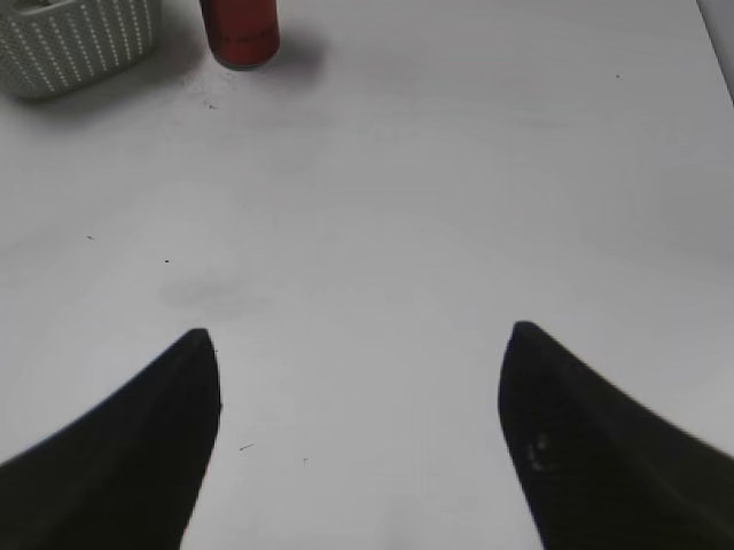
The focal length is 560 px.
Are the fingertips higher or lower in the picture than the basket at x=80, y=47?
lower

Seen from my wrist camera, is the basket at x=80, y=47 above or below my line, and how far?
up: 0.042 m

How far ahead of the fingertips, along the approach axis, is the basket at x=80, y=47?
about 0.314 m

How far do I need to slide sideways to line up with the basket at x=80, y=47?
left: 0.186 m

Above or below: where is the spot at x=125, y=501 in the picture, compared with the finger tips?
below

